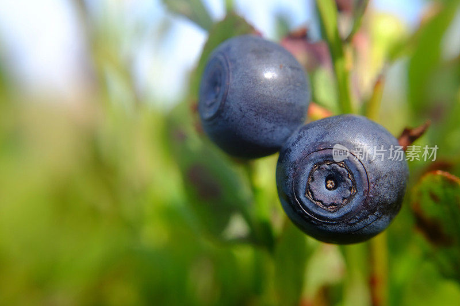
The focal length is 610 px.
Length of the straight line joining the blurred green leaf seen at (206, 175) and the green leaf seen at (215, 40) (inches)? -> The distance is about 0.5 inches.
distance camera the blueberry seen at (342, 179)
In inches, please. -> About 1.3 inches from the camera.
